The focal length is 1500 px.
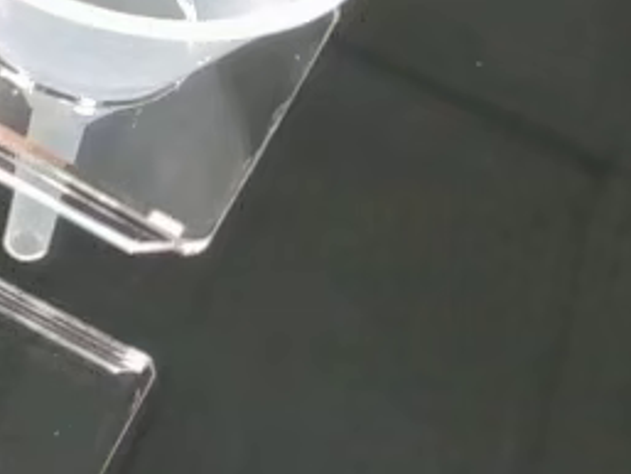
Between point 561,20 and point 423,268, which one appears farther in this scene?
point 561,20

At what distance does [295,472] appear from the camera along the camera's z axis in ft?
1.528

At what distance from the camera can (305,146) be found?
21.21 inches

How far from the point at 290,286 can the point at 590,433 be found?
11.5 cm

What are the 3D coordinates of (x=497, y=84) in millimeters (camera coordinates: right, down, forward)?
(71, -60, 588)

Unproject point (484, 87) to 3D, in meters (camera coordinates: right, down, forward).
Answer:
(0.066, -0.058, 0.585)

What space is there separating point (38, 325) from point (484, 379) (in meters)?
0.153

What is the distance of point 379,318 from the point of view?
50.9cm

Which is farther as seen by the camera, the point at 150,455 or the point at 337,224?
the point at 337,224

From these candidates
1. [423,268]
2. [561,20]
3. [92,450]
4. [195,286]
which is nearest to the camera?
[92,450]

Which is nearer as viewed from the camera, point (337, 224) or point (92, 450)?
point (92, 450)

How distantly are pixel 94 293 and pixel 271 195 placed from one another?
0.078 meters

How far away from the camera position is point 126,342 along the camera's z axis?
18.51 inches

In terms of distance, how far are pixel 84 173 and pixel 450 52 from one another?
33.3cm

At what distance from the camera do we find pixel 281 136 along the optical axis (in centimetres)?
53.7

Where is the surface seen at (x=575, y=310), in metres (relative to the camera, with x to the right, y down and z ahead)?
(0.094, 0.027, 0.540)

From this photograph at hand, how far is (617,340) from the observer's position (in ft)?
1.769

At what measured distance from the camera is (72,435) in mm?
447

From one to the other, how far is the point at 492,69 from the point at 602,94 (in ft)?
0.161

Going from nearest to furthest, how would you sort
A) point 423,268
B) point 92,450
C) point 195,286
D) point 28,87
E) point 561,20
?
point 28,87 < point 92,450 < point 195,286 < point 423,268 < point 561,20

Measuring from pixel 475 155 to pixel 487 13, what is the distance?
0.074 meters

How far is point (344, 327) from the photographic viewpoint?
502mm

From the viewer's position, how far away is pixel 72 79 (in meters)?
0.278
